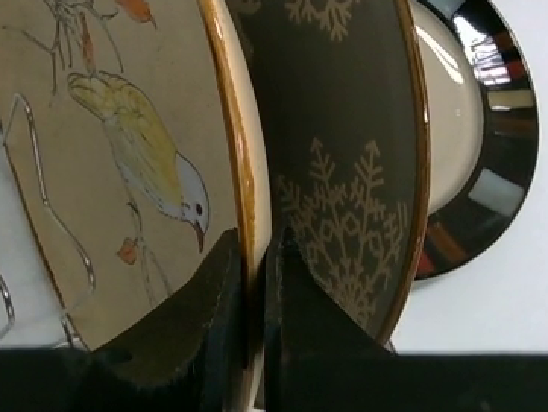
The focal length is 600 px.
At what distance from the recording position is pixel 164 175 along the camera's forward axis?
178 millimetres

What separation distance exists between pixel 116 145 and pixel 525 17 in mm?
348

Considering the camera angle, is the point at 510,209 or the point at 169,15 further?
the point at 510,209

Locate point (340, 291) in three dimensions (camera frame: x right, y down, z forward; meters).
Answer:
(0.020, 0.025, 0.179)

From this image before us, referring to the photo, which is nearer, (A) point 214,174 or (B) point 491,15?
(A) point 214,174

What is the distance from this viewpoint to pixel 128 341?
0.277 ft

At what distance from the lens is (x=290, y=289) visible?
104mm

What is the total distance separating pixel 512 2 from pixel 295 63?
318 mm

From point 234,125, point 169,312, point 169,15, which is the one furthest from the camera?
point 169,15

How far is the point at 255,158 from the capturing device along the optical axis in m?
0.127

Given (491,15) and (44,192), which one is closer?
(44,192)

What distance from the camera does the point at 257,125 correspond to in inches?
5.04

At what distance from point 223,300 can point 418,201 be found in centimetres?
6.1

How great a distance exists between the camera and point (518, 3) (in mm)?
426

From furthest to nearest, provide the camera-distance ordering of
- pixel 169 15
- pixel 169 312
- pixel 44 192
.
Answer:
pixel 44 192, pixel 169 15, pixel 169 312

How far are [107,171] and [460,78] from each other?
25.8 cm

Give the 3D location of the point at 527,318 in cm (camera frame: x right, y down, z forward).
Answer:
(15.5, 6.9, 36.9)

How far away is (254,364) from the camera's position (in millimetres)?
135

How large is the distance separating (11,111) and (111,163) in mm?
79

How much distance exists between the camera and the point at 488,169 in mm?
364

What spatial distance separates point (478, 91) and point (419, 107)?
268mm

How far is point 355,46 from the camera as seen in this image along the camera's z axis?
0.151m

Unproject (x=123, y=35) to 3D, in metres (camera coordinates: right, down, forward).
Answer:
(-0.043, -0.049, 0.170)
